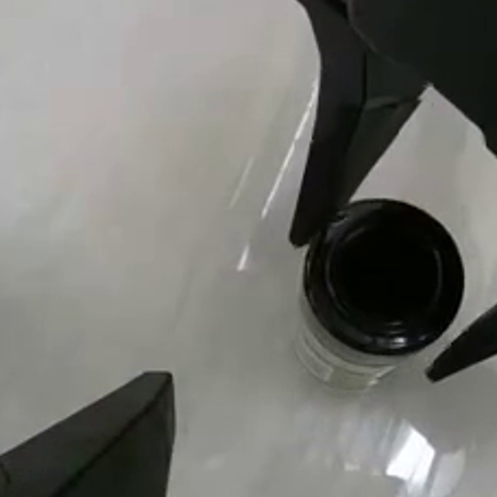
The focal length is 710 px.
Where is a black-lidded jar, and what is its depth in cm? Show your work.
Location: (384, 267)
Edge pixels: (315, 238), (424, 347)
Size in pixels = √((424 - 315)² + (347 - 238)²) = 154 px
Actual size ≈ 4.2 cm
Distance = focal length · actual size / size in pixels = 710 · 4.2 / 154 = 19.4 cm
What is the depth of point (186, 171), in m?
0.310
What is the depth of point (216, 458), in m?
0.280
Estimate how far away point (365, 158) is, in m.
0.202
